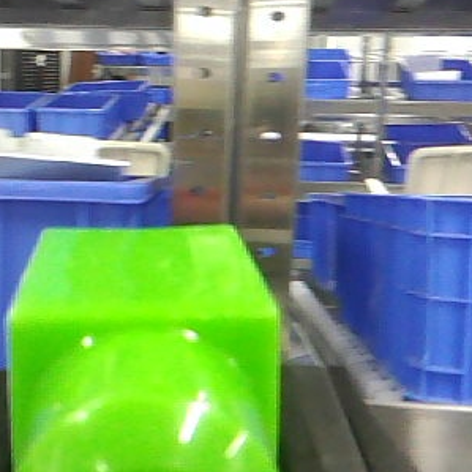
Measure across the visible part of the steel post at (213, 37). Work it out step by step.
Actual span ~ 5.0 cm
Opposite edges: (174, 36), (235, 38)
Span in pixels = sqrt((235 - 174)**2 + (38 - 36)**2) = 61 px
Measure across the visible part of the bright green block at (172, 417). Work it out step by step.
Actual span ~ 3.1 cm
Opposite edges: (11, 417), (278, 417)
Span in pixels = 278 - 11 = 267 px
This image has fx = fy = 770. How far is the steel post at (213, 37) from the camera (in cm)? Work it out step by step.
Depth = focal length * actual span / span in pixels = 770 * 5.0 / 61 = 63.1 cm
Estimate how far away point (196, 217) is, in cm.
64.8
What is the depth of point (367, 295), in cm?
76.7
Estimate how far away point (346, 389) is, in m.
0.108
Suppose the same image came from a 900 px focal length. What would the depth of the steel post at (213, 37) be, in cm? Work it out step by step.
Depth = focal length * actual span / span in pixels = 900 * 5.0 / 61 = 73.8 cm
